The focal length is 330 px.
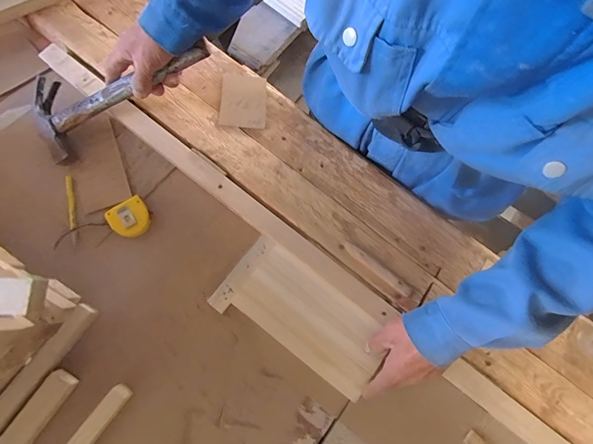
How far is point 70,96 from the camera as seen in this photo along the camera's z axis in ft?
1.883

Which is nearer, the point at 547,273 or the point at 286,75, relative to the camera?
the point at 547,273

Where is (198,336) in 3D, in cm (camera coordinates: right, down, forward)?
(-14.6, 17.1, 50.6)

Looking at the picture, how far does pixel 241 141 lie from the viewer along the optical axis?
537mm

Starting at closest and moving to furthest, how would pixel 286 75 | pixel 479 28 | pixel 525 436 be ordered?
pixel 479 28, pixel 525 436, pixel 286 75

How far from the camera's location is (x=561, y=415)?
0.467 metres

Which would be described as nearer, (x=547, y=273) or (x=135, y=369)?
(x=547, y=273)

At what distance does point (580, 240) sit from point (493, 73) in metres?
0.223

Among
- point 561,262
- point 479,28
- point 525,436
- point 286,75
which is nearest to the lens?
point 479,28

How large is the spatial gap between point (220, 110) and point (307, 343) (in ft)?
1.274

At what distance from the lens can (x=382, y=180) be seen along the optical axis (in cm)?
55.3

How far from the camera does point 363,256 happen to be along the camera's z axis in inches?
19.43

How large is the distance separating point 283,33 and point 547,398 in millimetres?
1490

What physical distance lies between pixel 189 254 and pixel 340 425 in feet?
1.106

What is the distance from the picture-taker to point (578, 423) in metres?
0.467

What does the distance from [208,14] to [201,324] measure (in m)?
0.424

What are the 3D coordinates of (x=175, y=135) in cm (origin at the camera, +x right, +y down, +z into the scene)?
(-18.7, -13.4, 52.4)

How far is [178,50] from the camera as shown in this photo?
1.427ft

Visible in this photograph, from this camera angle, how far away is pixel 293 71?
1457 mm

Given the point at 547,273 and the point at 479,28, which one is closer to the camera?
the point at 479,28

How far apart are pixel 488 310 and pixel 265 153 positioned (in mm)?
377

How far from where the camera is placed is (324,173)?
54.6cm

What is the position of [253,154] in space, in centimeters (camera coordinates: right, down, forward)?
(-6.8, -10.8, 53.2)
